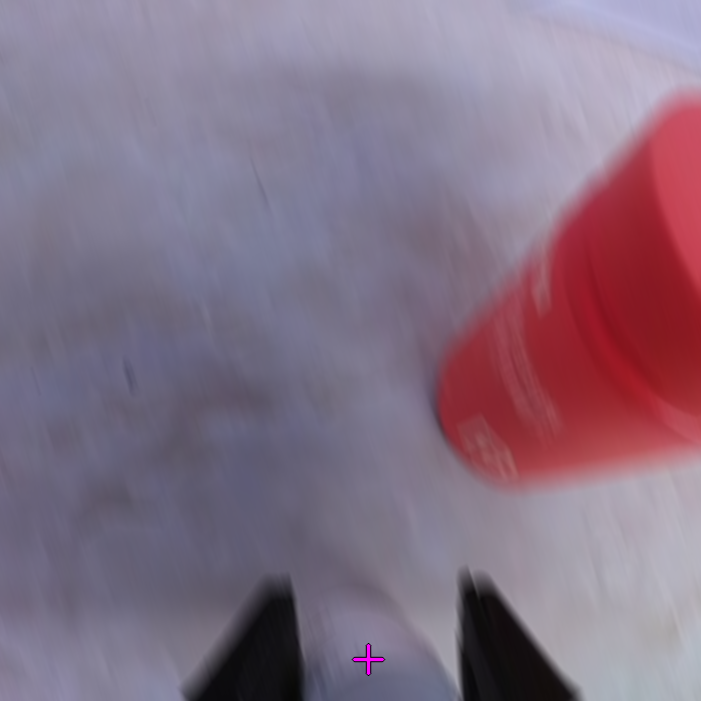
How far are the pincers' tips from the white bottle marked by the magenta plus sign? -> ~0.7 inches
